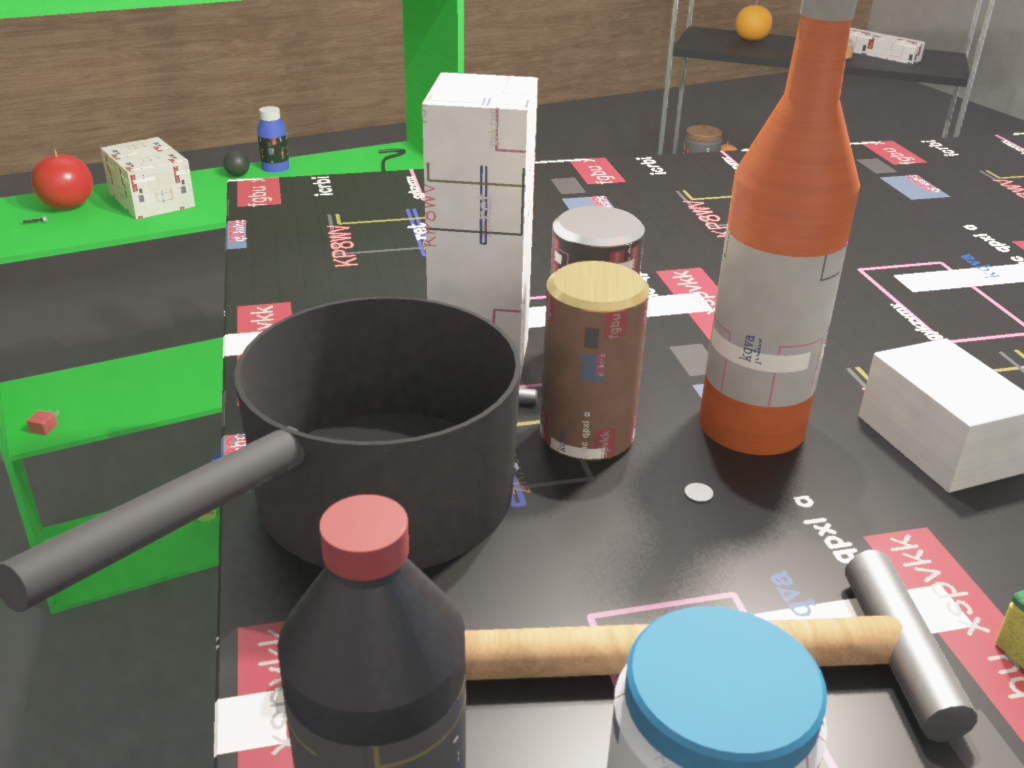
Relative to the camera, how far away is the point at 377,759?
36.2 centimetres

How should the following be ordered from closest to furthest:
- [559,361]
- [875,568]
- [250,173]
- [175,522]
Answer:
1. [175,522]
2. [875,568]
3. [559,361]
4. [250,173]

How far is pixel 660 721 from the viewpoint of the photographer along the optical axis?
356 mm

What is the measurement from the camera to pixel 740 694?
1.202 ft

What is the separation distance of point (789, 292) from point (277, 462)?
32.7 centimetres

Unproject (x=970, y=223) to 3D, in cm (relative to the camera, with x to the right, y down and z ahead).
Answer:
(47.7, -16.7, 104.8)

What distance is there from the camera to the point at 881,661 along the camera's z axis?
52.7 centimetres

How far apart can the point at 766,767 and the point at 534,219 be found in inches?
29.49

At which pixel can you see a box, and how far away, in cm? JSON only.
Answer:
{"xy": [946, 413], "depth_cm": 65.3}

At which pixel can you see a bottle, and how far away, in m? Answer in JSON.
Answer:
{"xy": [373, 652], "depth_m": 0.348}

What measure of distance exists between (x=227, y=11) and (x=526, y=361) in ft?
9.491

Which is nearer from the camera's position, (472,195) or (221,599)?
(221,599)

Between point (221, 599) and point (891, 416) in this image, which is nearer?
point (221, 599)

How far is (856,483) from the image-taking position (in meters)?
0.671

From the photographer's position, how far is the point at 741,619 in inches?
15.67

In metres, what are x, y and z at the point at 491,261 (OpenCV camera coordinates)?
(-0.014, -0.086, 0.711)

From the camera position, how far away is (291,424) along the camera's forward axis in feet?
2.236

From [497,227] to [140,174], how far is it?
882 mm

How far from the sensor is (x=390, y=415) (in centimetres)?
71.9
